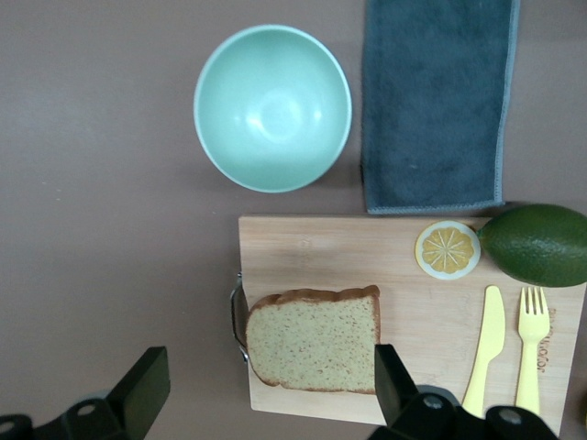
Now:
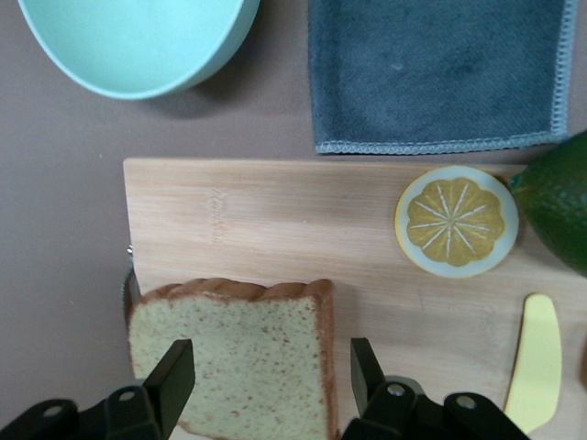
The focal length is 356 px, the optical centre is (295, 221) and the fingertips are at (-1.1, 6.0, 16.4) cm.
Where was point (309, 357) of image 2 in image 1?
[369, 331]
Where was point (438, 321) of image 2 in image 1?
[440, 304]
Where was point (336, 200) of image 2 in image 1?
[380, 239]
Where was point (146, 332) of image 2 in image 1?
[259, 326]
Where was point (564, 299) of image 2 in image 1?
[505, 287]
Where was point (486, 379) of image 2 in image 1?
[467, 334]
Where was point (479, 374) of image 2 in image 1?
[463, 332]
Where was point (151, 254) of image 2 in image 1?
[256, 276]
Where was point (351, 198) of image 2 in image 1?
[389, 238]
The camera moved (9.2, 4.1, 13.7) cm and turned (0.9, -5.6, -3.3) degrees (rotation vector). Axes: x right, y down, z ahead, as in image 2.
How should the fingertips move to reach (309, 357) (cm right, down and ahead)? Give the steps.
Same point in image 1: (369, 331)
Lens distortion: small
With the camera's turn undone = (369, 331) rotated by (-0.9, 5.6, 3.3) degrees = (400, 345)
Parallax in x = 400 - 309 = 91 px
Pixels from centre = 400 - 295 = 105 px
Depth = (focal length * move right - pixels from centre * move ahead) / parallax = (356 * 9.2 - 105 * 13.7) / 91 = (3275.2 - 1438.5) / 91 = 1836.7 / 91 = 20.2 cm
Right of the camera = (x - centre x) * depth / focal length = (309 - 295) * 20.2 / 356 = 0.8 cm
Down from the camera = (y - centre y) * depth / focal length = (357 - 221) * 20.2 / 356 = 7.7 cm
Offset = (right, down, depth) - fingertips = (0.8, 7.7, 20.2) - (-1.1, 6.0, 16.4) = (1.9, 1.7, 3.8) cm
Between the fingers? no
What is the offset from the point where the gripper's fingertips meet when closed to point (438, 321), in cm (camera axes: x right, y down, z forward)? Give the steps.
Same point in image 1: (440, 304)
Lens distortion: small
With the camera's turn undone = (440, 304) rotated by (-0.9, 5.6, 3.3) degrees = (478, 324)
Parallax in x = 478 - 438 = 40 px
Pixels from centre = 478 - 295 = 183 px
Depth = (focal length * move right - pixels from centre * move ahead) / parallax = (356 * 9.2 - 183 * 13.7) / 40 = (3275.2 - 2507.1) / 40 = 768.1 / 40 = 19.2 cm
Right of the camera = (x - centre x) * depth / focal length = (438 - 295) * 19.2 / 356 = 7.7 cm
Down from the camera = (y - centre y) * depth / focal length = (321 - 221) * 19.2 / 356 = 5.4 cm
Offset = (right, down, depth) - fingertips = (7.7, 5.4, 19.2) - (-1.1, 6.0, 16.4) = (8.8, -0.6, 2.8) cm
Between the fingers? no
